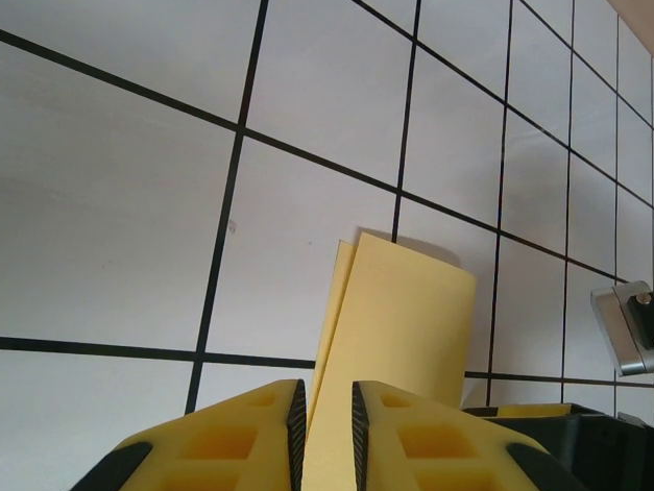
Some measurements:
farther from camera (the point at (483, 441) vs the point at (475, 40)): the point at (475, 40)
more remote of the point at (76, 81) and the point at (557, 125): the point at (557, 125)
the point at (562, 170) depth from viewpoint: 0.358 metres
